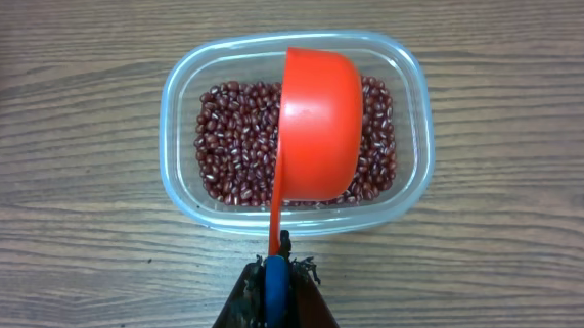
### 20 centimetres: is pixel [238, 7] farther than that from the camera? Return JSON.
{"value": true}

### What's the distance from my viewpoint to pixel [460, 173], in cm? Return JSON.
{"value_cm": 26.0}

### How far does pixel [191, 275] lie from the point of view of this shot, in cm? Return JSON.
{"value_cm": 25.4}

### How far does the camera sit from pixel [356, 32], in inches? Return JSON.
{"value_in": 7.8}

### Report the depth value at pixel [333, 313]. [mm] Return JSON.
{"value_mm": 247}

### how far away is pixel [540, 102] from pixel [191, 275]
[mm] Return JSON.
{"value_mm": 307}

